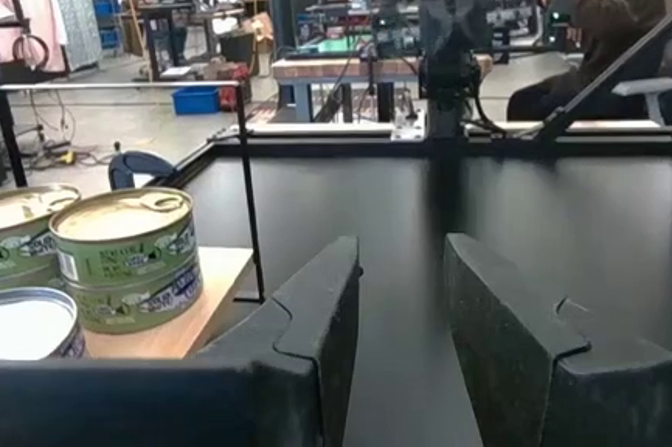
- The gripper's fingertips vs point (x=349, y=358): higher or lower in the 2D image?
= higher
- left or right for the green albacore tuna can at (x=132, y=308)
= left
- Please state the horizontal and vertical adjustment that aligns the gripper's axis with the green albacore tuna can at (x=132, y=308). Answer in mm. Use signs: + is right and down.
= -153, 130
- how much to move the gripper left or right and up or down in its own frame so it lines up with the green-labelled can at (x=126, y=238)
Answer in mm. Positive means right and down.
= -150, 82
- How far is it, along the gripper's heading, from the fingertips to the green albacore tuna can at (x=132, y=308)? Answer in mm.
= 166
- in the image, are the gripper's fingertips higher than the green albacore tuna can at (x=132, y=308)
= yes
